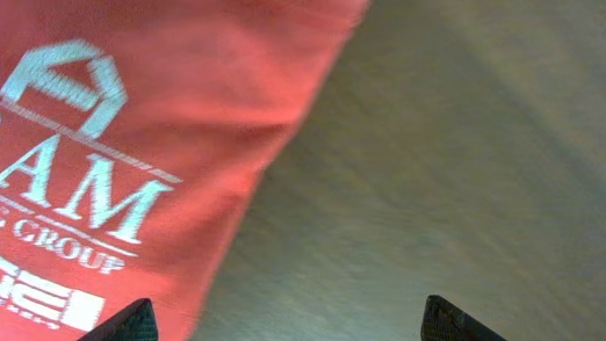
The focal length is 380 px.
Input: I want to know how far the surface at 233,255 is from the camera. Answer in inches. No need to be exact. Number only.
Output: 8
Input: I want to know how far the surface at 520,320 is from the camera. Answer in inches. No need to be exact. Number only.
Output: 9
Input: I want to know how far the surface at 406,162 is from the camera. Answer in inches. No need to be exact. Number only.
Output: 9
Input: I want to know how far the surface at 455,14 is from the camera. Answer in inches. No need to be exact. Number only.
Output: 9
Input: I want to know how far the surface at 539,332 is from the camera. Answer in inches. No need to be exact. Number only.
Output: 10
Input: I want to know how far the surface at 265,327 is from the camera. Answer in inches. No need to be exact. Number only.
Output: 8
